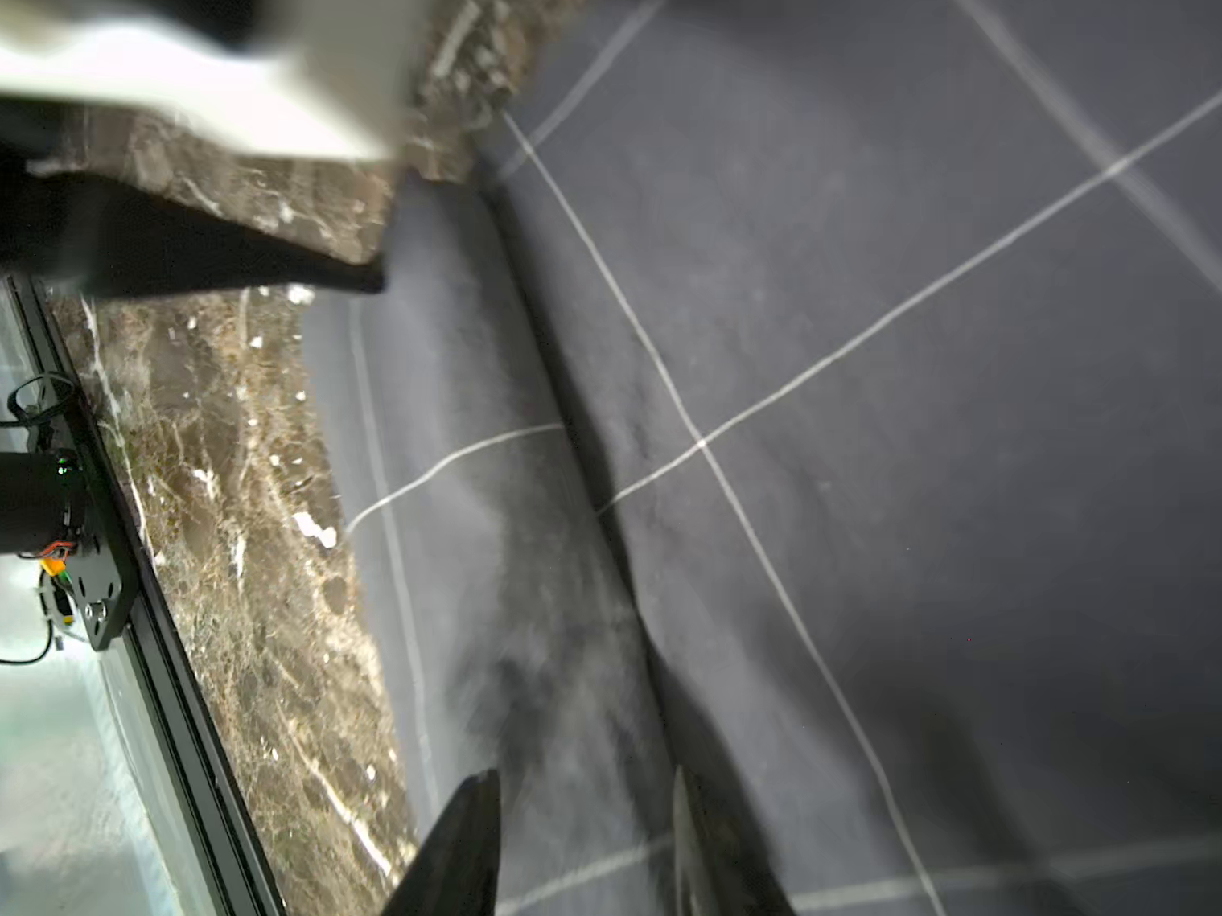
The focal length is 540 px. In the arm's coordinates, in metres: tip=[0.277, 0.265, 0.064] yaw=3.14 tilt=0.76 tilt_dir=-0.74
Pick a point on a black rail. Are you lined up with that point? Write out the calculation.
Black rail: at (149, 626)
Spot straight below the gripper: (706, 696)
Error right in the image ≈ -0.369 m
Error up in the image ≈ -0.032 m (measured parallel to the ground, though from here the point appears above the landing spot)
Image right, in the arm's axes = (cos(yaw), sin(yaw)) = (cos(3.14), sin(3.14)) = (-1.000, 0.002)
Image up, in the arm's axes = (-sin(yaw), cos(yaw)) = (-0.002, -1.000)
Move = error right · image right + error up · image up = -0.369 · (-1.000, 0.002) + (-0.032) · (-0.002, -1.000) = (0.369, 0.031) m
New position = tip + move = (0.277, 0.265) + (0.369, 0.031) = (0.646, 0.296) m
Distance to move = √(0.369² + 0.031²) = 0.370 m
Lined up (within 0.02 m)? 0.370 ≥ 0.02, so no
